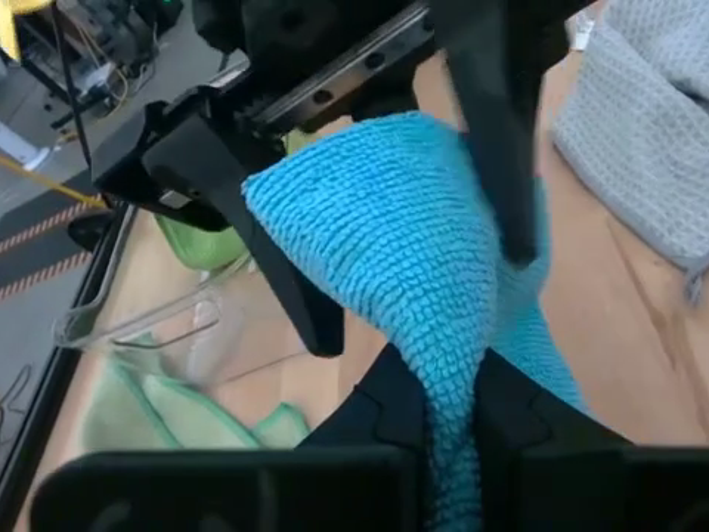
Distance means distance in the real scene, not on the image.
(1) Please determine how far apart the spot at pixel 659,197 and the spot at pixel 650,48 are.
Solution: The spot at pixel 650,48 lies at a distance from the spot at pixel 659,197 of about 12.3 cm.
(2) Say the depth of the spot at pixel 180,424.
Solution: The camera is separated from the spot at pixel 180,424 by 35.6 cm.
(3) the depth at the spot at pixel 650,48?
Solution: Judging by eye, the spot at pixel 650,48 is 30.9 cm from the camera.
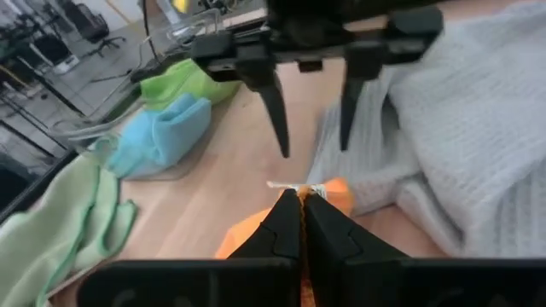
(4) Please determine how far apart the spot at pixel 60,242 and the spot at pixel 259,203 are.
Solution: The spot at pixel 259,203 lies at a distance from the spot at pixel 60,242 of about 24.2 cm.
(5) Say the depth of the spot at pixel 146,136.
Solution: The camera is separated from the spot at pixel 146,136 by 34.1 cm.
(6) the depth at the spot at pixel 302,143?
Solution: Judging by eye, the spot at pixel 302,143 is 29.7 cm from the camera.
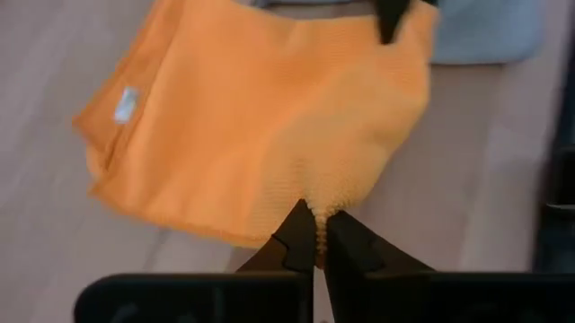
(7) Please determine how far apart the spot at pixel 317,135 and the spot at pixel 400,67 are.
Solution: The spot at pixel 400,67 lies at a distance from the spot at pixel 317,135 of about 5.7 cm.
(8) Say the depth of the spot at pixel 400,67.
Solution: The camera is separated from the spot at pixel 400,67 by 13.5 cm.
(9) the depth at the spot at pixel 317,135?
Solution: Judging by eye, the spot at pixel 317,135 is 11.3 cm from the camera.
